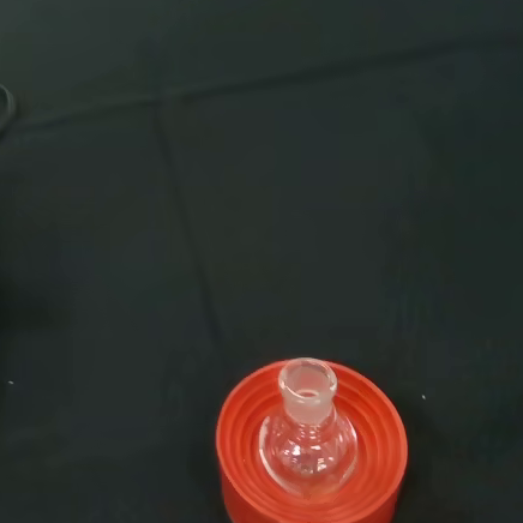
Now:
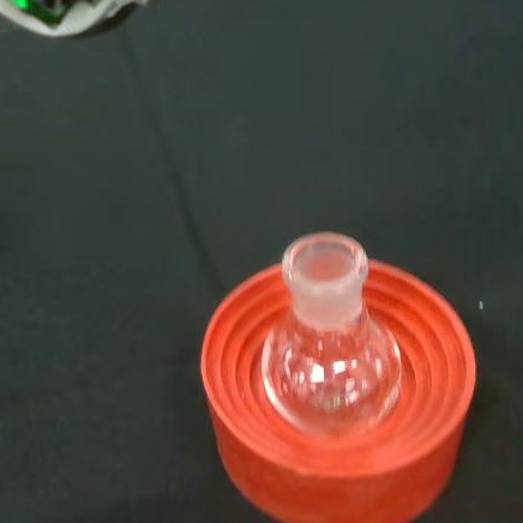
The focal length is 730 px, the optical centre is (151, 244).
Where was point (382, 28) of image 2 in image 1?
[374, 146]
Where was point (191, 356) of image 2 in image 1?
[205, 420]
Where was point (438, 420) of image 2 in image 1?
[379, 492]
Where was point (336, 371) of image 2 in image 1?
[311, 451]
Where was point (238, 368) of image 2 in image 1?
[242, 440]
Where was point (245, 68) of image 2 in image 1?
[260, 172]
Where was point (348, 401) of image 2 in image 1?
[318, 471]
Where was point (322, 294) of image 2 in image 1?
[303, 403]
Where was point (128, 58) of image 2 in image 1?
[164, 151]
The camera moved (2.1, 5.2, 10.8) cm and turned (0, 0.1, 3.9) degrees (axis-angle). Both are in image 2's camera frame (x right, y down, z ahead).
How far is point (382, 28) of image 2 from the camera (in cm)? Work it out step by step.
Same point in image 1: (374, 146)
Lens distortion: small
Without the rotation = (374, 146) rotated by (0, -0.1, -3.9) degrees = (365, 131)
Shift in y = 131 − 28 = 103 px
Pixels from centre = 131 − 244 = -113 px
Depth = (focal length × move down − pixels from centre × move ahead) / shift = (730 × 5.2 − (-113) × 10.8) / 103 = (3796 − (-1220.4)) / 103 = 5016.4 / 103 = 48.7 cm
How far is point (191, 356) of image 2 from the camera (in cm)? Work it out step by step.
Same point in image 1: (205, 420)
Lens distortion: small
Without the rotation = (205, 420) rotated by (0, -0.1, -3.9) degrees = (216, 416)
Shift in y = 416 − 356 = 60 px
Pixels from centre = 416 − 244 = 172 px
Depth = (focal length × move down − pixels from centre × move ahead) / shift = (730 × 5.2 − 172 × 10.8) / 60 = (3796 − 1857.6) / 60 = 1938.4 / 60 = 32.3 cm
